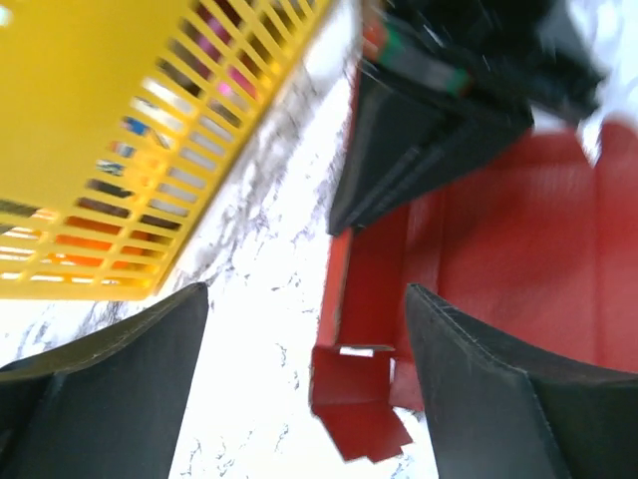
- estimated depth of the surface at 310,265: 28.8cm
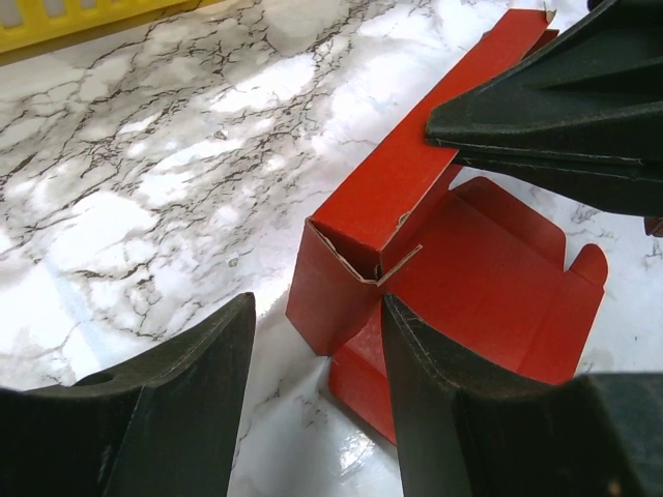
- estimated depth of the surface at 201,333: 10.4cm
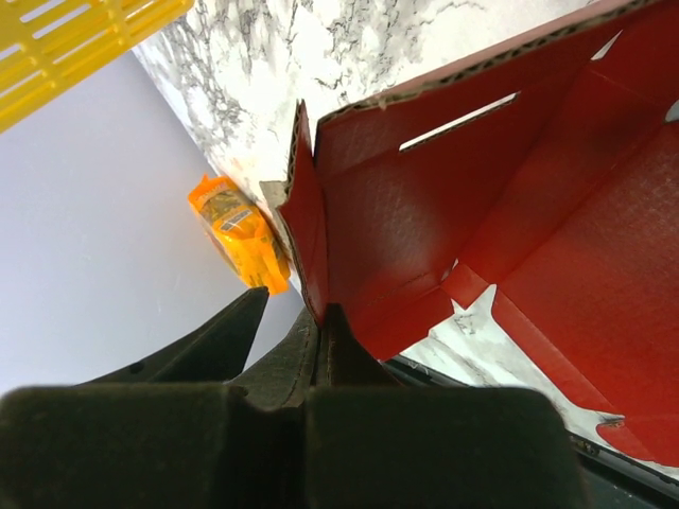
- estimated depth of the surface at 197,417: 3.3cm
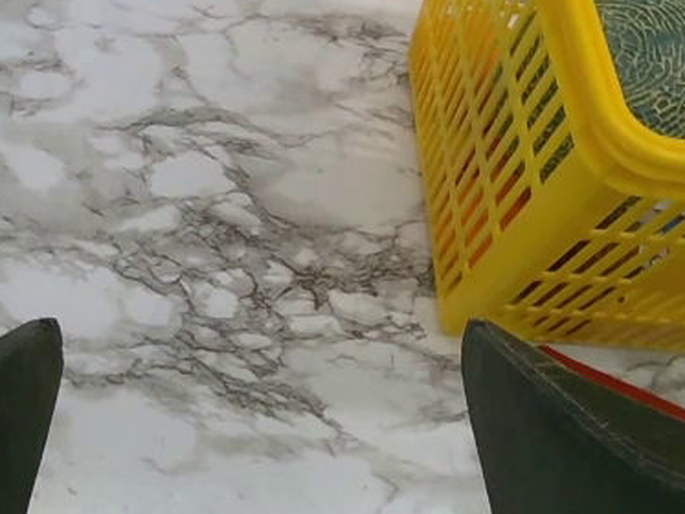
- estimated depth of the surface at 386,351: 46.8cm
